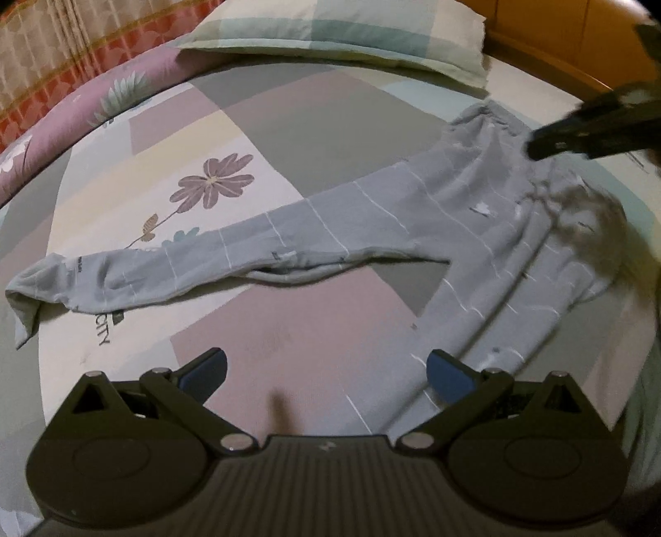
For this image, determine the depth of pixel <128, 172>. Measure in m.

Approx. 0.38 m

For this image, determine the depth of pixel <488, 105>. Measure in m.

Approx. 0.35 m

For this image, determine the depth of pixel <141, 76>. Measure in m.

Approx. 0.54 m

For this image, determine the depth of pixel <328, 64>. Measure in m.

Approx. 0.53 m

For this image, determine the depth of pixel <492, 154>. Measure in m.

Approx. 0.31 m

